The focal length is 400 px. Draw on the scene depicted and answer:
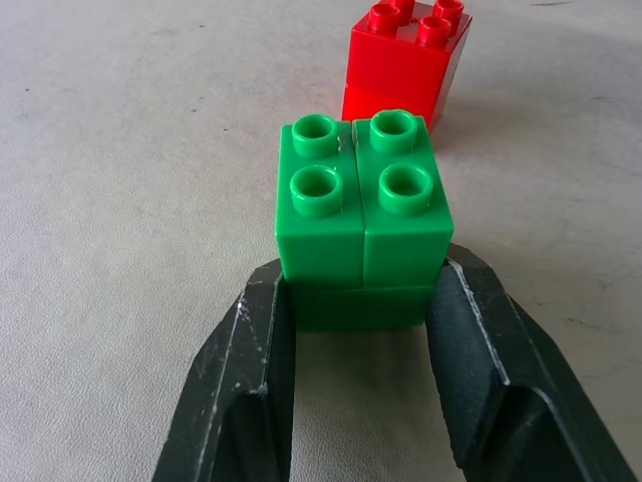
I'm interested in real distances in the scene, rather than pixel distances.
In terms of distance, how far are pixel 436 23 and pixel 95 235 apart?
0.378 ft

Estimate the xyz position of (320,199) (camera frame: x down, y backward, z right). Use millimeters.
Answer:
(-8, -73, 0)

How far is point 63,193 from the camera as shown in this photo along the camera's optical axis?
0.122 metres

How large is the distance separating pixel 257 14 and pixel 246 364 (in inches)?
7.73

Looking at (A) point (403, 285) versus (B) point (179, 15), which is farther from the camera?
(B) point (179, 15)

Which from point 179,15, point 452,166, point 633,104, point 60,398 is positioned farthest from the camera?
point 179,15

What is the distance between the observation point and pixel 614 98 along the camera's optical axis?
0.540 ft

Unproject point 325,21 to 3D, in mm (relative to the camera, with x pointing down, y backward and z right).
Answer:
(-113, -200, 2)

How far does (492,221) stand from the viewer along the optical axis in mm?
119

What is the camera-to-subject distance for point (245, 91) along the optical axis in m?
0.159

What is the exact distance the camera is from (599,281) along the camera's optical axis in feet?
0.350

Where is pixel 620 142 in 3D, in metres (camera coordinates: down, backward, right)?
(-0.038, -0.147, 0.112)

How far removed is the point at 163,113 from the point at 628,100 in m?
0.190

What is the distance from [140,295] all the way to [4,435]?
3.8cm

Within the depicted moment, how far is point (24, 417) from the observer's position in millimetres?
81

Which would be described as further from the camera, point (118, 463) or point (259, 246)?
point (259, 246)

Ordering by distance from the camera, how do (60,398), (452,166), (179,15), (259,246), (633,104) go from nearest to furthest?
(60,398), (259,246), (452,166), (633,104), (179,15)

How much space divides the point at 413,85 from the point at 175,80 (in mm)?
101

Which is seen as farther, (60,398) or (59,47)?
(59,47)

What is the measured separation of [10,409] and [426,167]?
0.101m

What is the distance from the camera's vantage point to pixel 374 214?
7.5 centimetres

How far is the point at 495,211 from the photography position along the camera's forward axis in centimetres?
12.2

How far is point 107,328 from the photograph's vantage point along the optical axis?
0.309 ft
